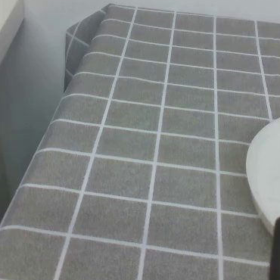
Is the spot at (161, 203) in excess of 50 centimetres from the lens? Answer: No
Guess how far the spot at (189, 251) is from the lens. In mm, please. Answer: 289 millimetres
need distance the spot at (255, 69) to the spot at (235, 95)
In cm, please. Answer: 5.8 centimetres
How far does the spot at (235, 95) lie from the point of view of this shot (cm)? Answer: 43.1 centimetres
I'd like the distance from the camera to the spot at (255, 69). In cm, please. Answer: 47.1 centimetres
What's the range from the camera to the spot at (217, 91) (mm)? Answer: 434 millimetres
